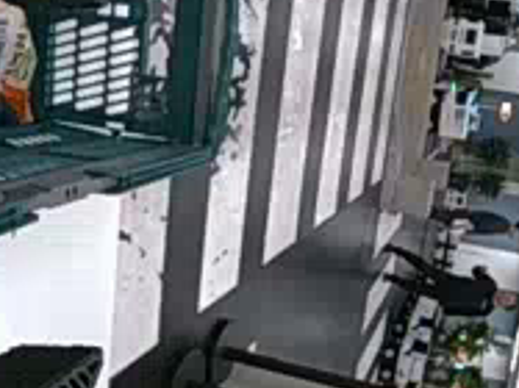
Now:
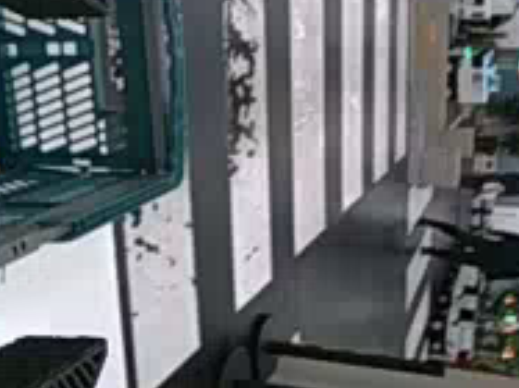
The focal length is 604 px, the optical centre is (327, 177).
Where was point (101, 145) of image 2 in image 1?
[137, 110]
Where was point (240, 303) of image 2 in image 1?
[203, 305]
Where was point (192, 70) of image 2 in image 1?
hidden
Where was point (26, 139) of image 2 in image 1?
[61, 95]
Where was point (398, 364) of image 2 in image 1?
[352, 385]
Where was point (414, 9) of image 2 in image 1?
[408, 38]
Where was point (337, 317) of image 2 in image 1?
[294, 331]
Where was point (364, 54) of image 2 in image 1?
[355, 74]
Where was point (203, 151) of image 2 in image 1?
hidden
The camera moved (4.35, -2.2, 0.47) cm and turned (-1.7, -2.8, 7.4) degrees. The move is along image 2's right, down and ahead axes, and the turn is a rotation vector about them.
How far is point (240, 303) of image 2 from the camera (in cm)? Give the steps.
Match in image 1: (203, 305)
Lens distortion: small
Without the rotation = (203, 305) rotated by (1.7, 2.8, -7.4) degrees = (250, 298)
Disparity in x = 250 − 240 = 10 px
Pixels from centre = 250 − 327 = -77 px
Depth = (focal length × move right − pixels from centre × move ahead) / disparity = (604 × 4.35 − (-77) × 0.47) / 10 = (2627.4 − (-36.19)) / 10 = 2663.59 / 10 = 266.4 cm
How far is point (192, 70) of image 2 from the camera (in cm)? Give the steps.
Match in image 1: hidden, so can't triangulate
Estimated depth ≈ 219.9 cm
